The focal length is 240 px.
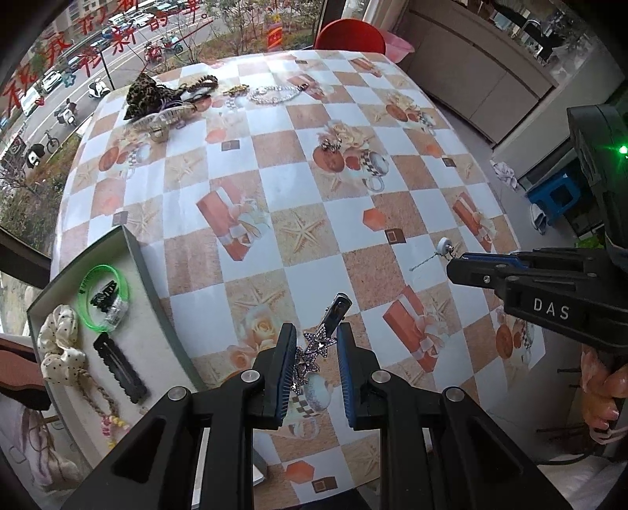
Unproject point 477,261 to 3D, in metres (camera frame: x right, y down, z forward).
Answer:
(0.105, -0.004, 0.133)

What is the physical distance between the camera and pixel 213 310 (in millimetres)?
222

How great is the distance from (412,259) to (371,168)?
13.5 cm

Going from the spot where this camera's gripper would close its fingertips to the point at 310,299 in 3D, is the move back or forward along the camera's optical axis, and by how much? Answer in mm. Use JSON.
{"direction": "forward", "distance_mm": 112}

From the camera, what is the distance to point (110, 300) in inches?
7.38

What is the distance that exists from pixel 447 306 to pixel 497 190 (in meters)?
1.505

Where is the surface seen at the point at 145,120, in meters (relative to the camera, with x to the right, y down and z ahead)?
(-0.267, -0.232, 0.255)

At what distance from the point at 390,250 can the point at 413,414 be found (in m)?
0.235

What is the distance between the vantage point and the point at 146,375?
18.4 centimetres

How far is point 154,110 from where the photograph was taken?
0.897 feet

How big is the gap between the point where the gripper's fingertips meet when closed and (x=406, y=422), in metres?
0.082

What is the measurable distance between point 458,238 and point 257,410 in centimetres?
33.2

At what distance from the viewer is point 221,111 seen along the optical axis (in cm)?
30.2

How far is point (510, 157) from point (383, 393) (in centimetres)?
200.4

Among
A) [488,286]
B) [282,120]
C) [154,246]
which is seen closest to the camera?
[488,286]

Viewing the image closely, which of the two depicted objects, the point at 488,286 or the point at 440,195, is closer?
the point at 488,286

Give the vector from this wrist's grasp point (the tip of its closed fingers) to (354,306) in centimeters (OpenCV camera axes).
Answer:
(4.0, 0.6, 11.7)

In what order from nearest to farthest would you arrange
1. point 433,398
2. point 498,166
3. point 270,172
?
point 433,398 → point 270,172 → point 498,166

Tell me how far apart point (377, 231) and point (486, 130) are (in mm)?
1826

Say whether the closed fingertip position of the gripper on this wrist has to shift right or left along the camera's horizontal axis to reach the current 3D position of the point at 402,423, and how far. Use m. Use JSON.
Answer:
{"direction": "right", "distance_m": 0.024}

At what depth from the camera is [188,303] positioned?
0.219m

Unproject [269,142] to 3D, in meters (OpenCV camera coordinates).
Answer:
(-0.064, -0.171, 0.294)

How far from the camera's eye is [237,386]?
0.220ft

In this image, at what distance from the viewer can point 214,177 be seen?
0.265 metres

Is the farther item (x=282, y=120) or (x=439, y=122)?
(x=439, y=122)

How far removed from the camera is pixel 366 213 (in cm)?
28.3
